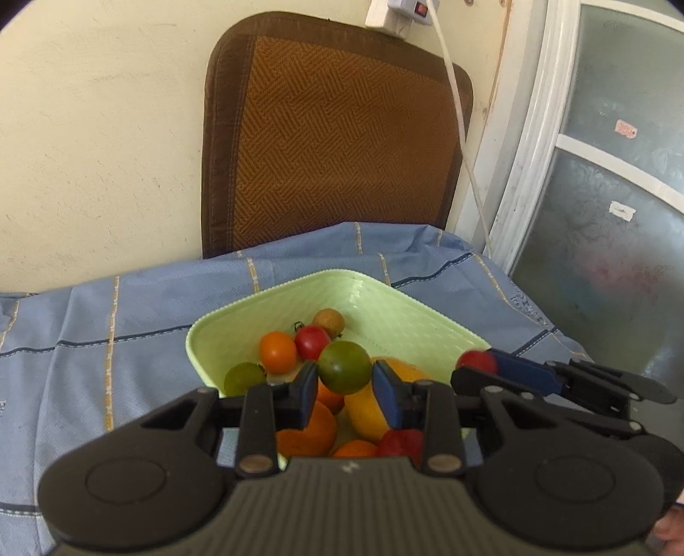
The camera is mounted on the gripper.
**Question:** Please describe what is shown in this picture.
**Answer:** A black gripper holds a round green item above a light green basket of colourful fruit-like items on a blue cloth, with a brown padded panel behind it and a second gripper at the right.

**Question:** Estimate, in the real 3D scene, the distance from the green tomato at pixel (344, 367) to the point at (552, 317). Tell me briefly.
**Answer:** Best guess: 17.9 inches.

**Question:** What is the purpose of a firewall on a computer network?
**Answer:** A firewall monitors network traffic and blocks connections that are not permitted by its rules.

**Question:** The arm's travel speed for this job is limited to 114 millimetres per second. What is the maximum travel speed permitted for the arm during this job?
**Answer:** The maximum permitted travel speed is 114 millimetres per second.

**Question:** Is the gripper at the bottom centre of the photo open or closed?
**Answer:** Closed around an object

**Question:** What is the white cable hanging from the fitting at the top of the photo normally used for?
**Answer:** Carrying electrical power

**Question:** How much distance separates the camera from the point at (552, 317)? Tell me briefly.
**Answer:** It's 17.7 inches away.

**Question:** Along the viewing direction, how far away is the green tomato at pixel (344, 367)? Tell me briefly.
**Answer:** It's 5.8 inches away.

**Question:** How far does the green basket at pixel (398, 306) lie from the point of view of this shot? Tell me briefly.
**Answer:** 10.7 inches.

